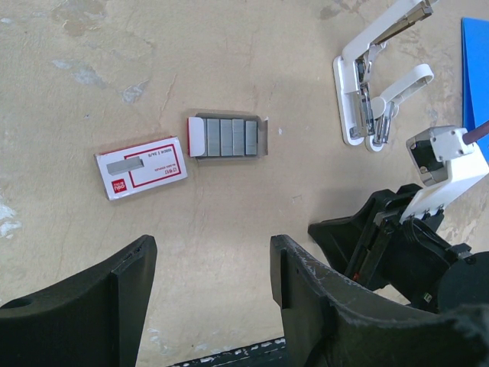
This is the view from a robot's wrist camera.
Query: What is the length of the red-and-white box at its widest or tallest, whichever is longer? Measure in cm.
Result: 6.7 centimetres
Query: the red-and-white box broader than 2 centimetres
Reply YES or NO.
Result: YES
